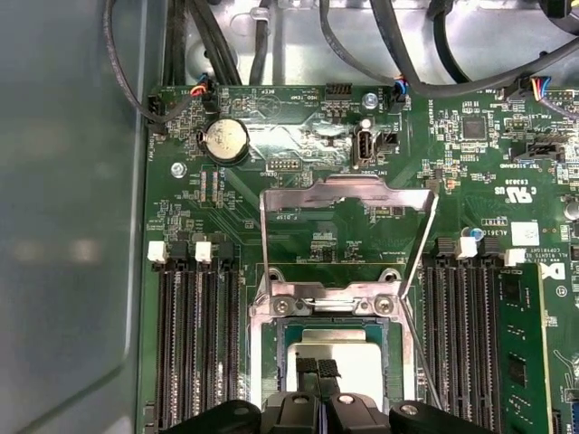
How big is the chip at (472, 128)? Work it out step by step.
Actual size ≈ 1.1 cm
Endpoints: (462, 128), (485, 128)
Size in the image = 485 - 462 = 23 px
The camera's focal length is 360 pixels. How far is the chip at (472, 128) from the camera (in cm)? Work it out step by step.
Distance from the camera = focal length * actual size / size in the image = 360 * 1.1 / 23 = 17.2 cm
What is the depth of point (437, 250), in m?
0.155
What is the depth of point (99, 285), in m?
0.139
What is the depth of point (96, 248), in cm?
13.7
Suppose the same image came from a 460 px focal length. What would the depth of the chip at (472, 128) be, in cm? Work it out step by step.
Distance from the camera = focal length * actual size / size in the image = 460 * 1.1 / 23 = 22.0 cm
